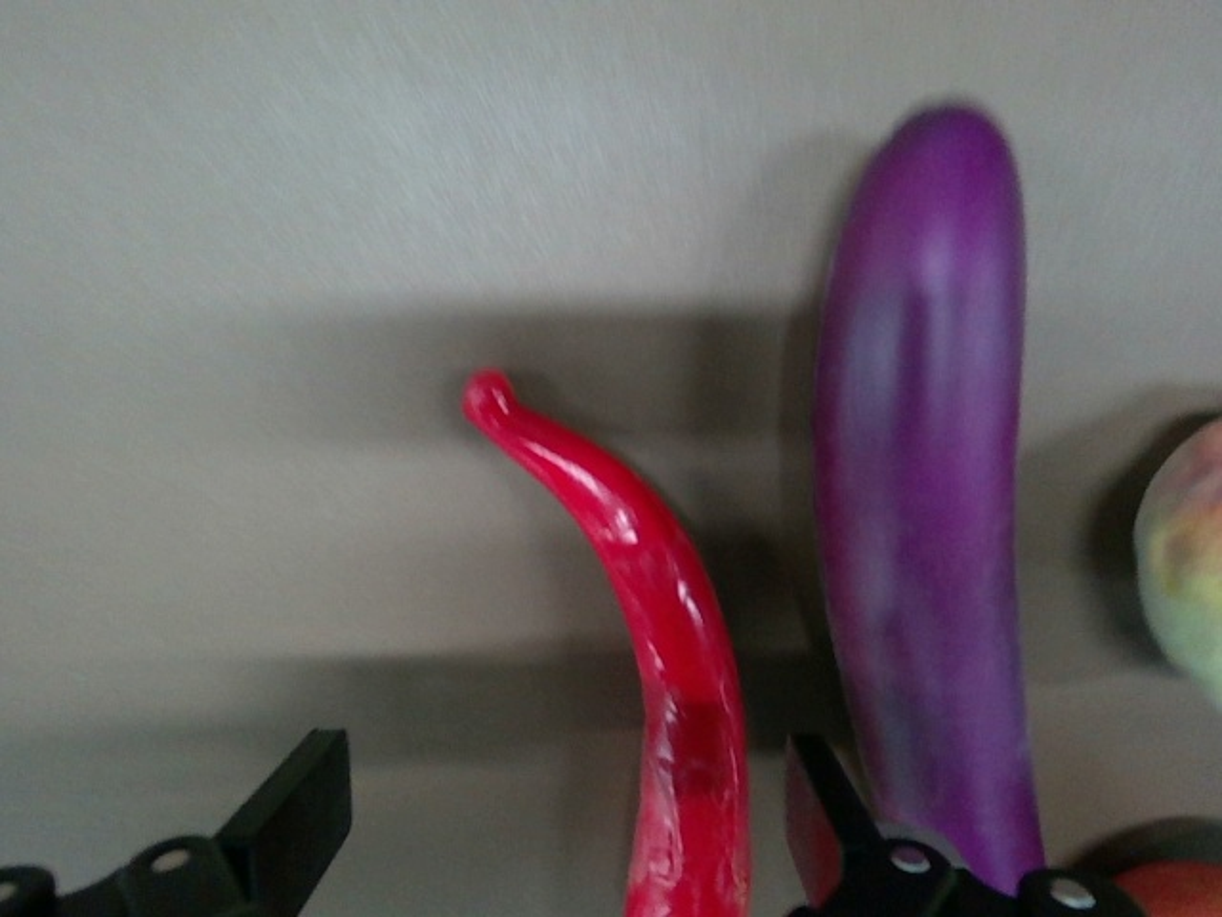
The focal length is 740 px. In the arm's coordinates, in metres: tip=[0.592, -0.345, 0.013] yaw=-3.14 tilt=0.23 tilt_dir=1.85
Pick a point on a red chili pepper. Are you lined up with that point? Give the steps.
Red chili pepper: at (659, 631)
Going straight down, the gripper lands at: (570, 687)
Gap right in the image ≈ 0.021 m
Gap up in the image ≈ 0.023 m
Image right, in the arm's axes = (cos(yaw), sin(yaw)) = (cos(-3.14), sin(-3.14)) = (-1.000, -0.002)
Image up, in the arm's axes = (-sin(yaw), cos(yaw)) = (0.002, -1.000)
Move = gap right · image right + gap up · image up = 0.021 · (-1.000, -0.002) + 0.023 · (0.002, -1.000) = (-0.021, -0.023) m
Goal = tip + move = (0.592, -0.345) + (-0.021, -0.023) = (0.571, -0.368) m
Length of the move = √((-0.021)² + (-0.023)²) = 0.031 m
Lined up (within 0.02 m)? 0.031 ≥ 0.02, so no
